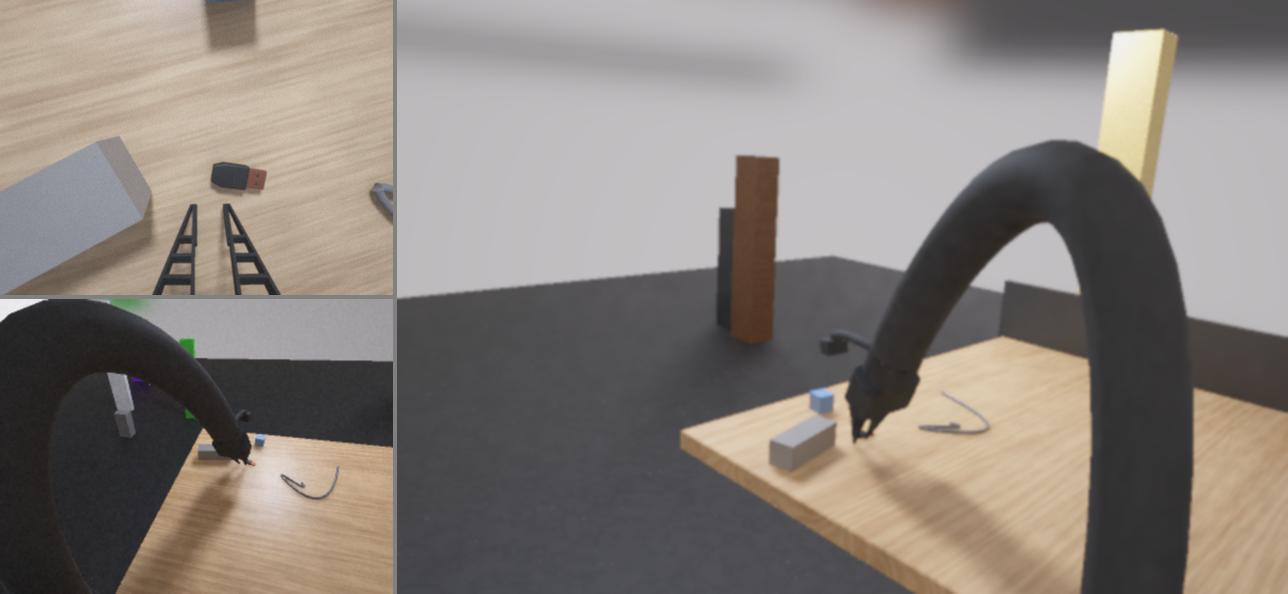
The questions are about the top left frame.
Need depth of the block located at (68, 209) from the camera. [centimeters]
8.6 centimeters
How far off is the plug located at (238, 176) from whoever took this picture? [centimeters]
12.3 centimeters
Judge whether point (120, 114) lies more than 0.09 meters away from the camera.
Yes
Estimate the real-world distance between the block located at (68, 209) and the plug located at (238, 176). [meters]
0.088 meters
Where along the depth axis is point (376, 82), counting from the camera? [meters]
0.133 meters
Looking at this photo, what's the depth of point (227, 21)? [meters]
0.118 meters
